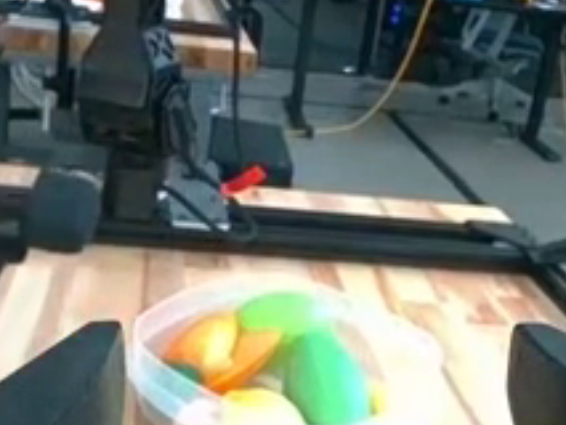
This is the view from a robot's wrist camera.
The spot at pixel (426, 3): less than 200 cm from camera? No.
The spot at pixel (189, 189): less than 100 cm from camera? Yes.
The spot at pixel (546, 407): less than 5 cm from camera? No.
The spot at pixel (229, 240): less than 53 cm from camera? No.
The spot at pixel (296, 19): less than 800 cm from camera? Yes.
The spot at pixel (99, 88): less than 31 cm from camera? No.
